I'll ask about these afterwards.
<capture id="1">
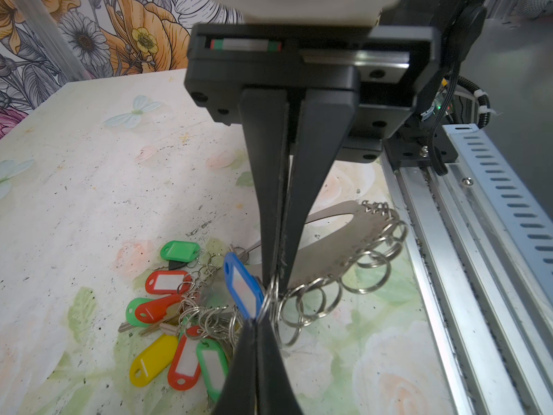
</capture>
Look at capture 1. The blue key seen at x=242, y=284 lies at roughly 10.8 cm from the camera.
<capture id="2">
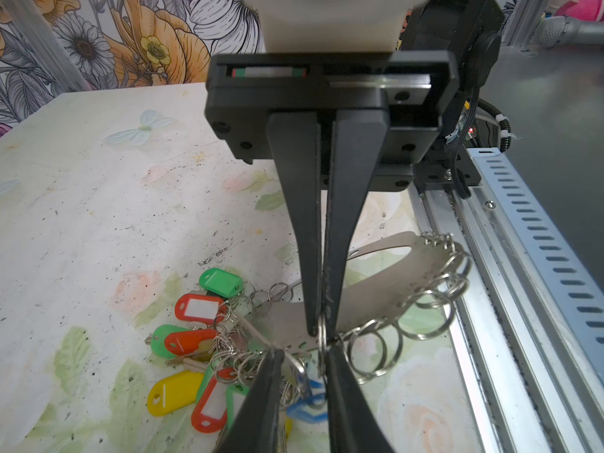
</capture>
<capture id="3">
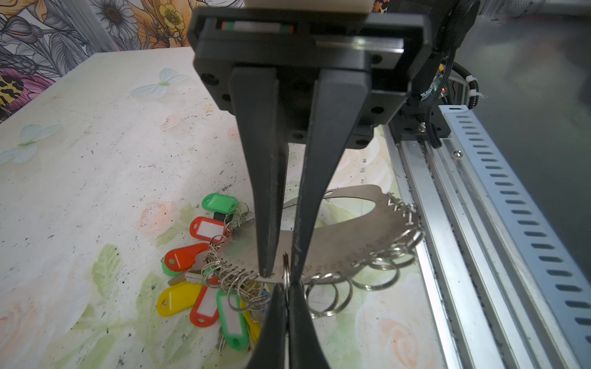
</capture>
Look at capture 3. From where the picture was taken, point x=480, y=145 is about 26.3 cm away.
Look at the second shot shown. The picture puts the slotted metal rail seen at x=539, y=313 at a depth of 20.4 cm.
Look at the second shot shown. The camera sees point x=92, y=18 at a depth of 54.2 cm.
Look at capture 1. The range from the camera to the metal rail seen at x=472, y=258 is 22.4 cm.
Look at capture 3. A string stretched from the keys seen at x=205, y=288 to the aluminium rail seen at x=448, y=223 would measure 24.4 cm.
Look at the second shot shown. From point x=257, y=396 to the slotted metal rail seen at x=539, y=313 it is 24.3 cm.
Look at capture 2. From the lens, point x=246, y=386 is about 16.3 cm away.
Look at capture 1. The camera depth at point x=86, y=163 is 35.5 cm.
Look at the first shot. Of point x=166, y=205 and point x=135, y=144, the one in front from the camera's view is point x=166, y=205.
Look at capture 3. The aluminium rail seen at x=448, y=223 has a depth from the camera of 21.3 cm.
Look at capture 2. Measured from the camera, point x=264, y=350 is 15.0 cm away.
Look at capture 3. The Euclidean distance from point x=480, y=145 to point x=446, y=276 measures 17.7 cm.
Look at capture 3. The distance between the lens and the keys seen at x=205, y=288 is 18.0 cm.
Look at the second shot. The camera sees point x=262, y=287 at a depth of 24.1 cm.
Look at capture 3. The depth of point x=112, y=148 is 32.8 cm.
